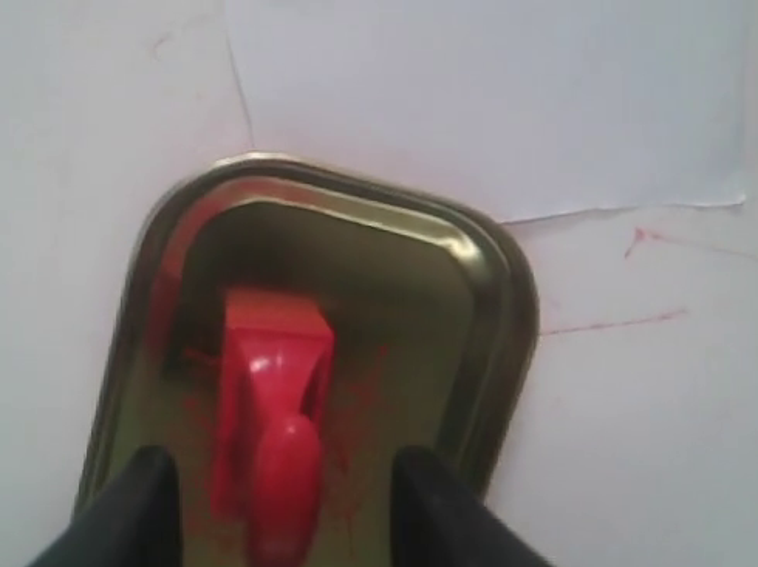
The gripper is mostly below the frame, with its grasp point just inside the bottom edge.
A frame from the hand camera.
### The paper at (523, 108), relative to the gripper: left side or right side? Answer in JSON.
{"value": "right"}

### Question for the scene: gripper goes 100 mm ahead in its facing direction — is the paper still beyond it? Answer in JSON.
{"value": false}

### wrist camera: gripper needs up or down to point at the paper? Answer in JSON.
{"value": "up"}

